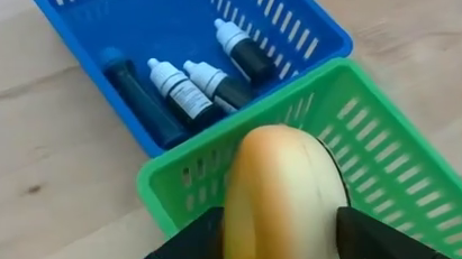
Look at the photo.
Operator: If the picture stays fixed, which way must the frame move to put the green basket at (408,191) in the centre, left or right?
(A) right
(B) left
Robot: A
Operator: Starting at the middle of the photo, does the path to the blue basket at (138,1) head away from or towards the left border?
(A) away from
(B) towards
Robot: B
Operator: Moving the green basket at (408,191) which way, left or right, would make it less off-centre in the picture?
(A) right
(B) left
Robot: B
